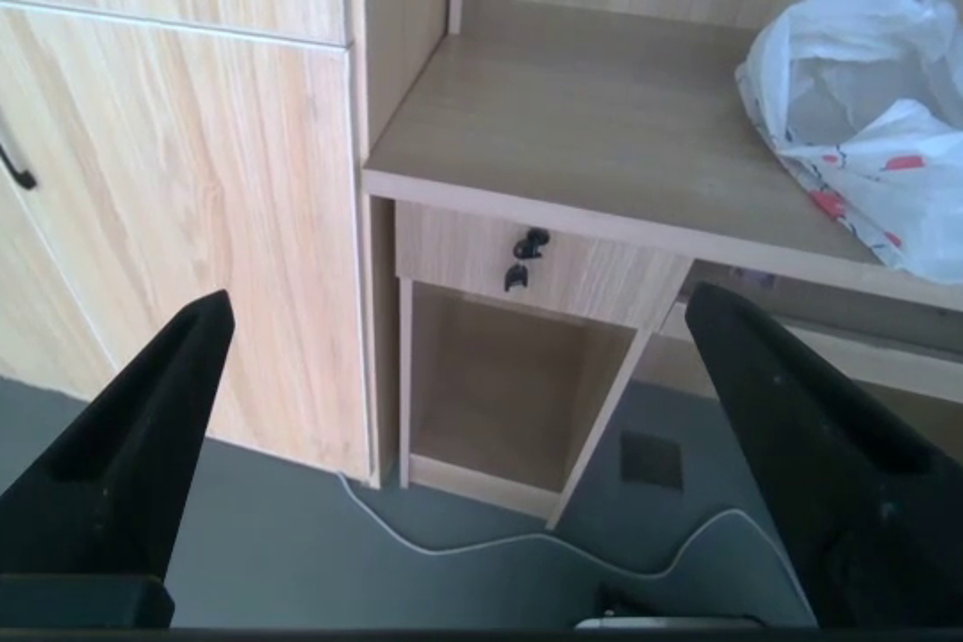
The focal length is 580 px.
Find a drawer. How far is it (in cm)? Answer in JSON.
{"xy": [610, 282], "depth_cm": 57.5}
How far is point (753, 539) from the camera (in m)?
1.003
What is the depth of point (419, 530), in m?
1.020
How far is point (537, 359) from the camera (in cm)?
109.7
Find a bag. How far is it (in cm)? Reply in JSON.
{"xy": [856, 72], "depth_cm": 63.5}
